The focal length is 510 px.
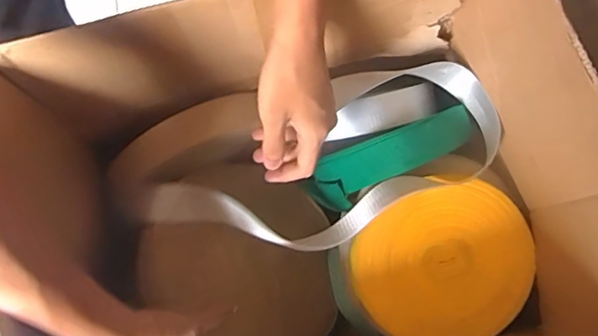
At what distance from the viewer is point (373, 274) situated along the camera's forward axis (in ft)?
1.663

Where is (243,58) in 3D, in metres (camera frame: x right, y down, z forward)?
(-0.053, -0.107, 0.504)

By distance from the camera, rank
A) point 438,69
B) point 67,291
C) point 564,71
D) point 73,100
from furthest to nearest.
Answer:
point 438,69
point 73,100
point 564,71
point 67,291

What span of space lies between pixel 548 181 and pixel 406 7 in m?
0.212

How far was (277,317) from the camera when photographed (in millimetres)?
537

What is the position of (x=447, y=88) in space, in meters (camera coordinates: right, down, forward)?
(0.165, -0.088, 0.555)

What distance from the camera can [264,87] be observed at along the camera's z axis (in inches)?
15.79

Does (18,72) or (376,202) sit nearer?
(18,72)

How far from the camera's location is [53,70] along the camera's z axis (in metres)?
0.432

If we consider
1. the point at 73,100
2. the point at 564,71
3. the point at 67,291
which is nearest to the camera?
the point at 67,291

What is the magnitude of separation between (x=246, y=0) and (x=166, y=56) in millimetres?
101

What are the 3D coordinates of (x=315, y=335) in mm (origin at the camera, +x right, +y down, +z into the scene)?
(19, 183, 562)

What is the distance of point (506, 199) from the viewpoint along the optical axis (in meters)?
0.525

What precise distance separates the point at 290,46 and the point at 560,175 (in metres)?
0.266

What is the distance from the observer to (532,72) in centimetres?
43.4

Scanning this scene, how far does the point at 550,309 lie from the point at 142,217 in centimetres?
40.7

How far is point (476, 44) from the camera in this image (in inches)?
20.04

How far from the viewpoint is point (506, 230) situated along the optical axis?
1.686 ft

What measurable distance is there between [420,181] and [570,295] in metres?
0.172

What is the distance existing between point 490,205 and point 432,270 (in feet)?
0.303

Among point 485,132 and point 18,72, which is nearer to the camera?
point 18,72

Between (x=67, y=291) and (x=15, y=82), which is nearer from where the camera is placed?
(x=67, y=291)

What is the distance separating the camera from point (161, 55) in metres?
0.468
